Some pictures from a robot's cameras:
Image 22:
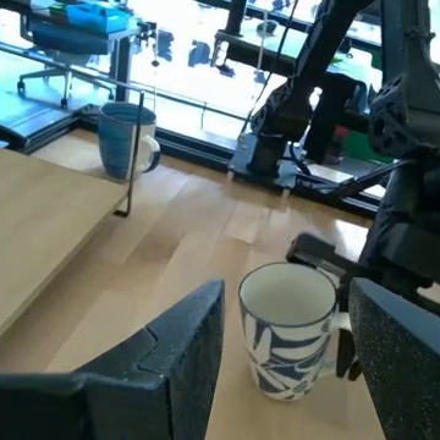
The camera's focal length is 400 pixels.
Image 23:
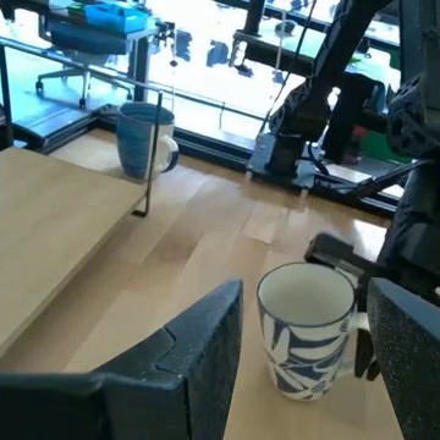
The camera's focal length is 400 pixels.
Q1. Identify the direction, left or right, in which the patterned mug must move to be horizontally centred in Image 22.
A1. Left

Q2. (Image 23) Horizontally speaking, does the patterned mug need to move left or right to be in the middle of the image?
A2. Left

